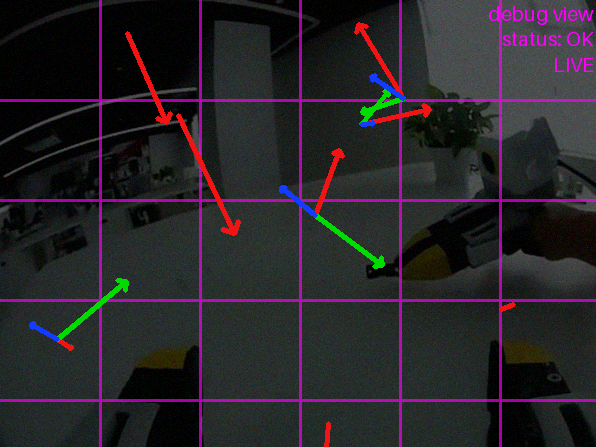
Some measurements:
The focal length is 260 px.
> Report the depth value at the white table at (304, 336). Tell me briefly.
Roughly 0.20m.
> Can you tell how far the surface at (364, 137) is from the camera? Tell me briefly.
The depth is 2.68m.
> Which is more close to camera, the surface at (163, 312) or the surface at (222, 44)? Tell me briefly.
The surface at (163, 312) sits closer.
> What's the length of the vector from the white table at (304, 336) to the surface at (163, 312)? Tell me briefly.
About 0.18m apart.
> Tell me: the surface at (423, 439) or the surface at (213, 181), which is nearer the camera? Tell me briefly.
The surface at (423, 439).
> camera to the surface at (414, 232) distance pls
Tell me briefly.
Around 0.39m.
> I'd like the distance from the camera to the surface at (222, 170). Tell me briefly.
It's roughly 2.52m from the lens.
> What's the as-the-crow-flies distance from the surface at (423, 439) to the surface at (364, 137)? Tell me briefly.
The distance is about 2.88m.
